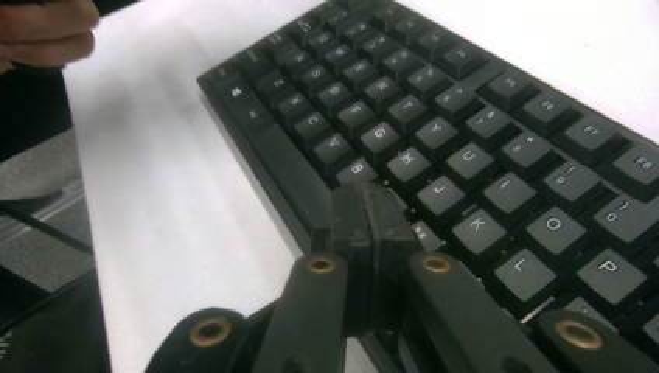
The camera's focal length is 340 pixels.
Length of the straight line joining pixel (490, 39) and pixel (420, 232) (cm)? Leave out the unit.

14.4

Length of the straight line joining pixel (76, 188) and pixel (569, 135) (cm)? Leave out the unit.

135.1

Length of the straight line joining pixel (572, 125) and pixel (247, 243) (cm)? Leave out the unit.

14.5

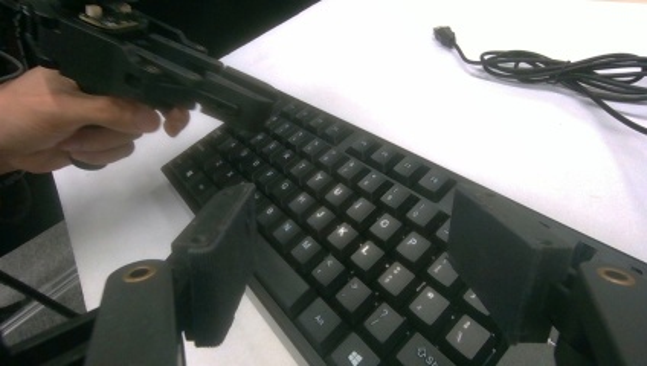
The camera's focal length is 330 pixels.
Length of the straight line joining pixel (315, 144) and pixel (643, 153) (cm)? Leave out the unit.

19.9

Length of the straight line joining pixel (286, 99) and pixel (394, 269) (cm)? Leave out the unit.

19.2

Length of the straight line joining pixel (429, 188) and pixel (89, 209) (cm)? Leave out the unit.

28.6

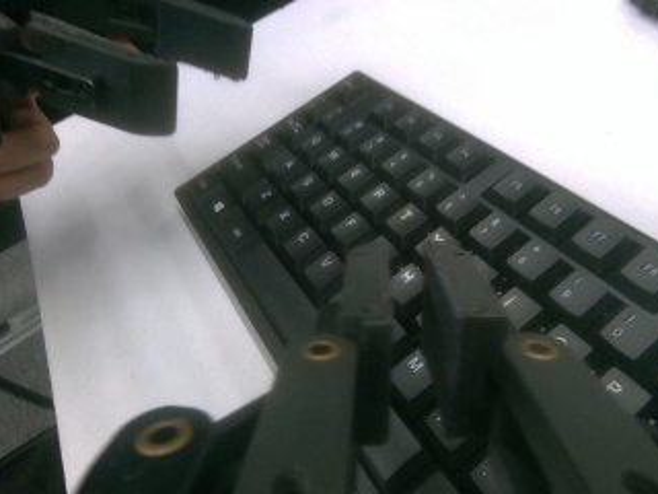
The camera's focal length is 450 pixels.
Length of the straight line joining pixel (330, 138) and pixel (638, 361) (cm)? Leave out the unit.

16.4

Length of the straight line joining pixel (243, 431) and pixel (445, 36) (cm)? Leave out the unit.

30.4

Length of the straight line joining pixel (354, 213) and pixel (420, 161) (cm)? Leave out the unit.

3.9

